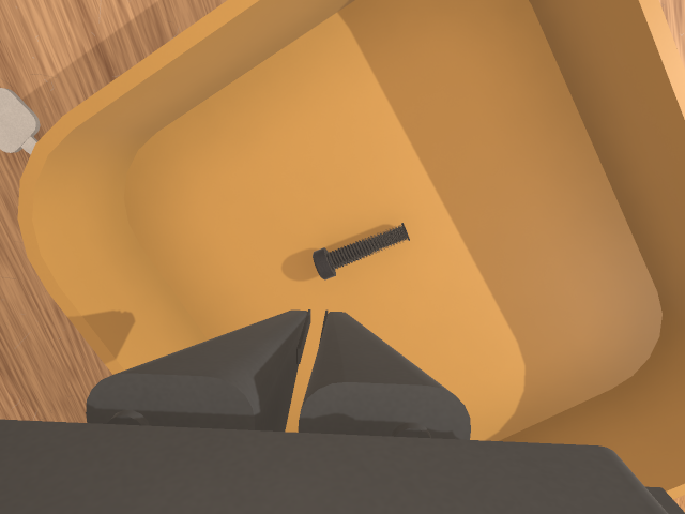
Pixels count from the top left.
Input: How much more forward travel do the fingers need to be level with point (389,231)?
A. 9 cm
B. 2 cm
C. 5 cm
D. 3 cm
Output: A
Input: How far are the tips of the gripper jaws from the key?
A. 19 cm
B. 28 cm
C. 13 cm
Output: A
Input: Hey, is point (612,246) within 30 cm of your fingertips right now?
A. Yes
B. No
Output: A
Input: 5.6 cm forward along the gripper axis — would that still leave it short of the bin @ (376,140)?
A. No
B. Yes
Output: B
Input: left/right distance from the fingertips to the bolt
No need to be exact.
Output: right 1 cm
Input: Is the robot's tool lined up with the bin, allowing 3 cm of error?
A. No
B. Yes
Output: A
